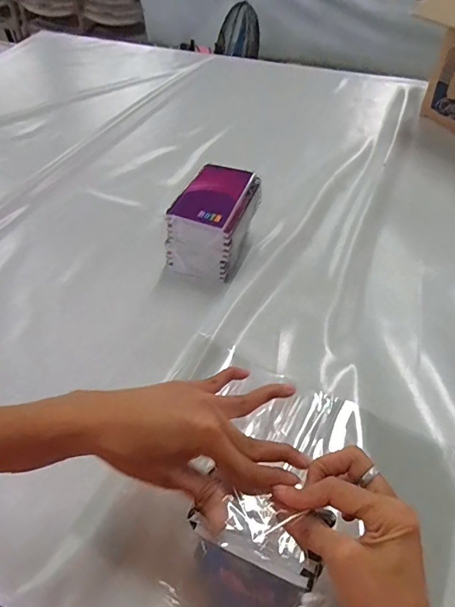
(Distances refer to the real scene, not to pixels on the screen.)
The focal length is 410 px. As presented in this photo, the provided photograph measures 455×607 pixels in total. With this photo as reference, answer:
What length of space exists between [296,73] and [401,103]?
0.310 metres

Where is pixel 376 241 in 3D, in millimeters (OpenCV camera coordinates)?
(241, -100, 656)

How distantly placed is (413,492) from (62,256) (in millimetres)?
571

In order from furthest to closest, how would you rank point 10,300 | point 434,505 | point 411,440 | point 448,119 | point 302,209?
point 448,119, point 302,209, point 10,300, point 411,440, point 434,505

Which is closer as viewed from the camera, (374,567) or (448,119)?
(374,567)

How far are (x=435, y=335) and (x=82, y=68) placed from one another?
1.241 meters

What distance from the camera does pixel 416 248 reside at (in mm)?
659

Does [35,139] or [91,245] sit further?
[35,139]

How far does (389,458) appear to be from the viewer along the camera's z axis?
445mm

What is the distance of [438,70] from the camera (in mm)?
876

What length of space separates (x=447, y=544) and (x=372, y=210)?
0.511 metres

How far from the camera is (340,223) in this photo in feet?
2.204

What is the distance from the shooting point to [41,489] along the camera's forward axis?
410mm

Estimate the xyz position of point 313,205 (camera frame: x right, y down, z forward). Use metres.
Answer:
(0.157, -0.180, 0.744)

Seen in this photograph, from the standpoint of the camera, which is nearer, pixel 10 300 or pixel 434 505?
pixel 434 505

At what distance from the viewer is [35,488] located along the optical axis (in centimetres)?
41.0

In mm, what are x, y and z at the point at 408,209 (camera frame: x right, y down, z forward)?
(324, -168, 725)

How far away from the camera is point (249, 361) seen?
20.13 inches

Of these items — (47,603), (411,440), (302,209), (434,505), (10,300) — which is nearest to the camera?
(47,603)

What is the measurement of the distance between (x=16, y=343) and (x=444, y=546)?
1.756 feet

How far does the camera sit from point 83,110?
1003 mm

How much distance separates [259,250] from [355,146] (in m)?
0.407

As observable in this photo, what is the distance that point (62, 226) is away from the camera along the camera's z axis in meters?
0.689
